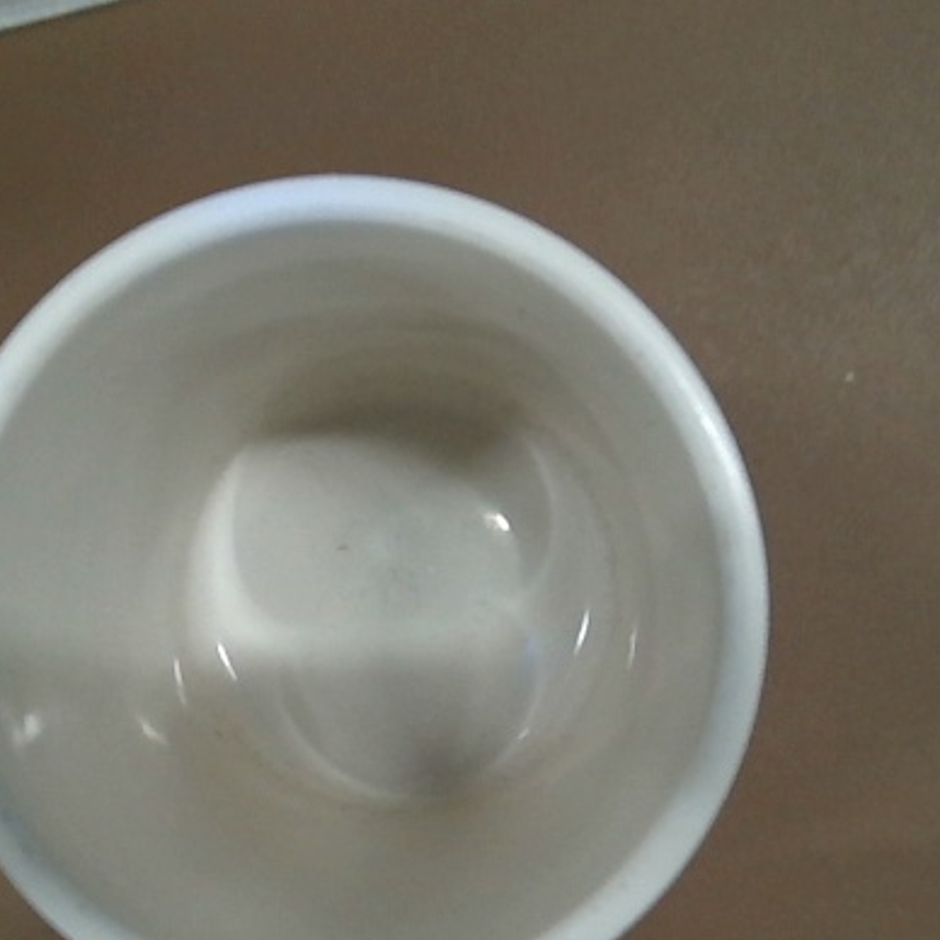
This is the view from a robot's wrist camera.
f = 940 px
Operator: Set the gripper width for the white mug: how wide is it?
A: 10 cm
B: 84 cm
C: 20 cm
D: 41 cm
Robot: A: 10 cm
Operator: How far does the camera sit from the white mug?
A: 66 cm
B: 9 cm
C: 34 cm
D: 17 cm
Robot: D: 17 cm
